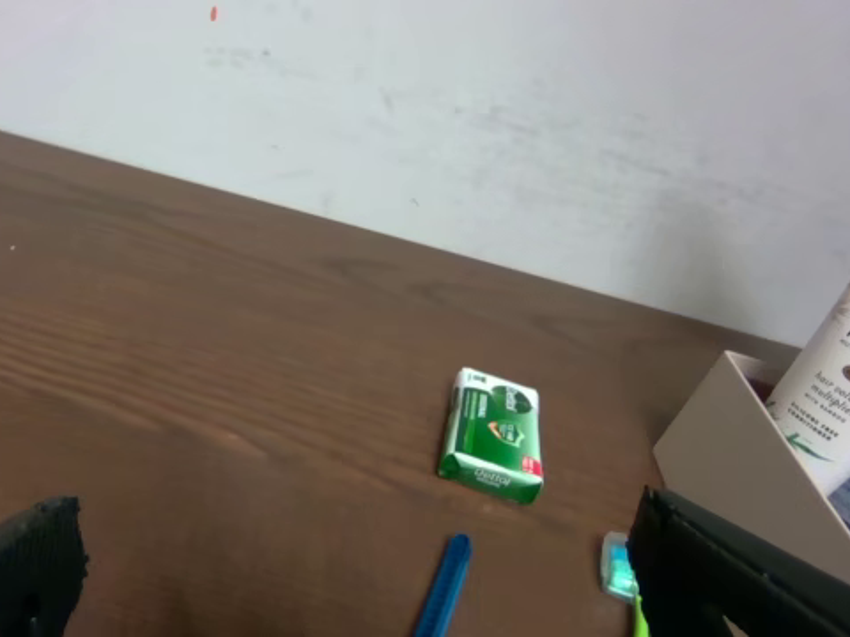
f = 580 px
### Which way should the wrist shift in the image, right or left, to go from hovering above the green packet at column 489, row 457 to hovering above the tube?
right

### If I nudge the tube horizontally to decrease its separation from the gripper, does it move right or left?
left

### From the camera's view, which side of the gripper, right or left, is the same side the green packet at column 489, row 457 is on?
right

